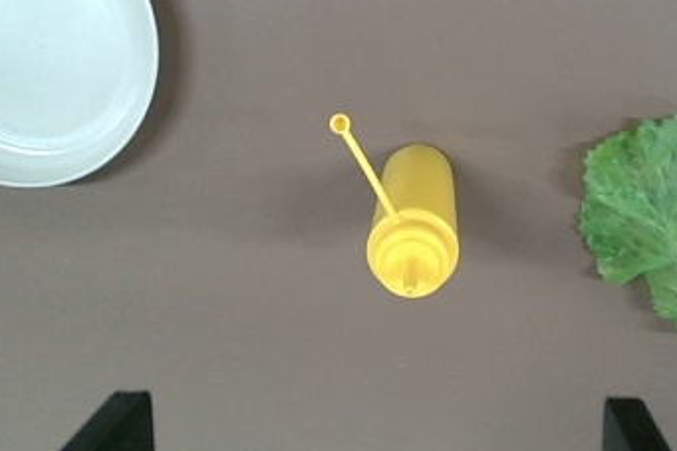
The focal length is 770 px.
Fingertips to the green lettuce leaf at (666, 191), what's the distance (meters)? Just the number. 0.384
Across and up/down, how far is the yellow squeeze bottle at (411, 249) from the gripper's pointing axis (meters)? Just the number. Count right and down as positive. 0.001, 0.023
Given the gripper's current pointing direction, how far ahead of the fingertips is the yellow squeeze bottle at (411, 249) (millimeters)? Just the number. 220
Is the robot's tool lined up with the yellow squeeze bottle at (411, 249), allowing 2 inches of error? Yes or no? yes
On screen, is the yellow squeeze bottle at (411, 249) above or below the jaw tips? above
